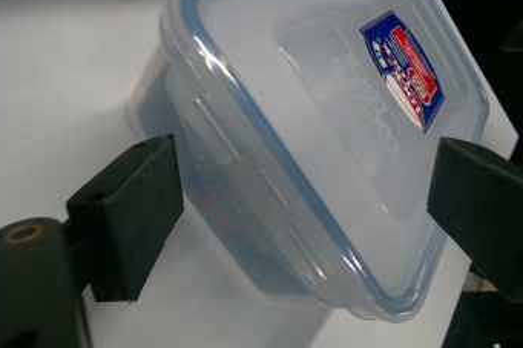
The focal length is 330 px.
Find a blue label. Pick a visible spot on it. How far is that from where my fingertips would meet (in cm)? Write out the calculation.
Where the fingertips would meet: pixel (298, 149), depth ≈ 10.8 cm
Blue label: pixel (407, 71), depth ≈ 14.5 cm
Forward = object depth - fingertip depth = 14.5 - 10.8 = 3.7 cm
Right of the fingertips ≈ 4.9 cm
Down from the fingertips ≈ -3.6 cm
Distance = √(forward² + right² + down²) = √(3.7² + 4.9² + (-3.6)²) = 7.1 cm
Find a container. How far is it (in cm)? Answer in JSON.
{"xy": [322, 83], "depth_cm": 10.7}
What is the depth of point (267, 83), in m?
0.094
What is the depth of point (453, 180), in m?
0.095
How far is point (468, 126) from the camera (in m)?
0.179
